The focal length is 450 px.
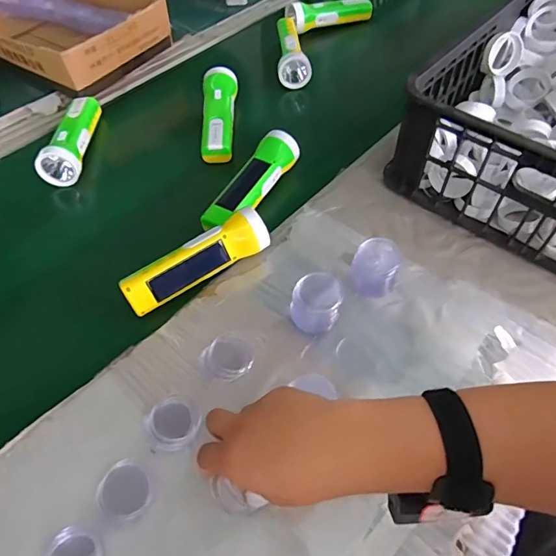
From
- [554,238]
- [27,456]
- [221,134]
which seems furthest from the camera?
[221,134]

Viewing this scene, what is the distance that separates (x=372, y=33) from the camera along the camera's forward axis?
1.280 meters

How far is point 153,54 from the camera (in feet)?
2.462

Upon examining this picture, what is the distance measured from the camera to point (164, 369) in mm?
439

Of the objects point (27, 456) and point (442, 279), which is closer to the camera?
point (27, 456)

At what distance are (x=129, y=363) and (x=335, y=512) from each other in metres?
0.234

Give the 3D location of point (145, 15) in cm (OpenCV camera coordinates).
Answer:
(-20.4, -40.5, 69.7)

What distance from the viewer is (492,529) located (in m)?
0.361

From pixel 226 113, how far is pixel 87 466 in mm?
487

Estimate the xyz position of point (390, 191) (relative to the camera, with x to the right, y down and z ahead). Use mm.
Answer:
(145, -111, 587)

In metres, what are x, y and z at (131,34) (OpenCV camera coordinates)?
(-0.225, -0.374, 0.695)

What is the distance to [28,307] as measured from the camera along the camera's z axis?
3.324ft

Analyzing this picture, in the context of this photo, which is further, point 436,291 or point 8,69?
point 8,69

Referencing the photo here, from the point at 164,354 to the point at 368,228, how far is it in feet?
0.920

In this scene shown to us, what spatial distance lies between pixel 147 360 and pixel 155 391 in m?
0.036

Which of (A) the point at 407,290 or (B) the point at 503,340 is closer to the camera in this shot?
(B) the point at 503,340

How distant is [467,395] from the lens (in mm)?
299

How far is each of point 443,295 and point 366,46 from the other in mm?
1012

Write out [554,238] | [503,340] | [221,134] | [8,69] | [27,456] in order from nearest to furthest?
1. [27,456]
2. [503,340]
3. [554,238]
4. [221,134]
5. [8,69]

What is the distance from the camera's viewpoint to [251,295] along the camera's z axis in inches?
19.48

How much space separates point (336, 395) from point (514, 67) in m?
0.560

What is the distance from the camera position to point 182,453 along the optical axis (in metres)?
0.391

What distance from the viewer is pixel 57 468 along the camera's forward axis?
389mm
